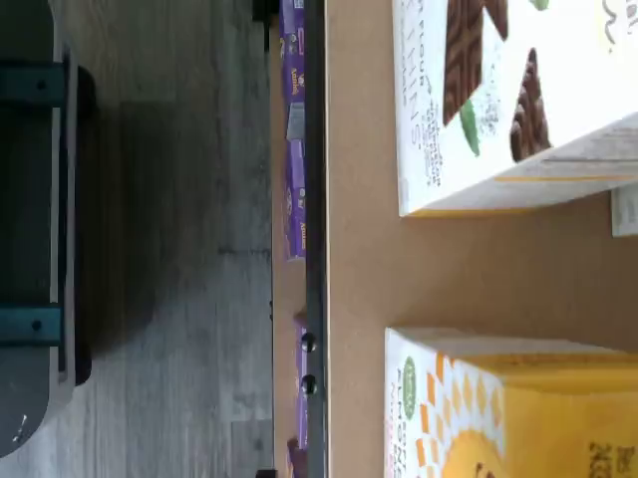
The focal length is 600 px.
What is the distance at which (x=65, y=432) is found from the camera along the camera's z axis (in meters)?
0.915

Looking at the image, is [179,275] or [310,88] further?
[179,275]

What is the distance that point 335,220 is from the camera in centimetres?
25.0

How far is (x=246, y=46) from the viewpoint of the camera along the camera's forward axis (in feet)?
3.235

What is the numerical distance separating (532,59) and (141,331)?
0.891m

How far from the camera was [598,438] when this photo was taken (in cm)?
11.2

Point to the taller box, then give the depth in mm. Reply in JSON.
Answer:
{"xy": [498, 100], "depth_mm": 144}

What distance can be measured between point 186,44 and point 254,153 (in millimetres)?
206

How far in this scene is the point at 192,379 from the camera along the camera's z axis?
0.941m

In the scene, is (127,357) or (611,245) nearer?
(611,245)

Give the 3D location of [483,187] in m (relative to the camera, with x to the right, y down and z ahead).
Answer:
(0.045, -0.018, 0.173)

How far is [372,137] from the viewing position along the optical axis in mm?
253

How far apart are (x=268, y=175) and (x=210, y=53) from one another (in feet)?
0.717

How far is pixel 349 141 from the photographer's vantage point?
0.252m

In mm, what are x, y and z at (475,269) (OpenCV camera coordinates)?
(62, 8, 253)

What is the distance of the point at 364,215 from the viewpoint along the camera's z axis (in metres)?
0.250

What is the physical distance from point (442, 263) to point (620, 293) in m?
0.078

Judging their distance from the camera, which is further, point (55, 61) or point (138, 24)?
point (138, 24)
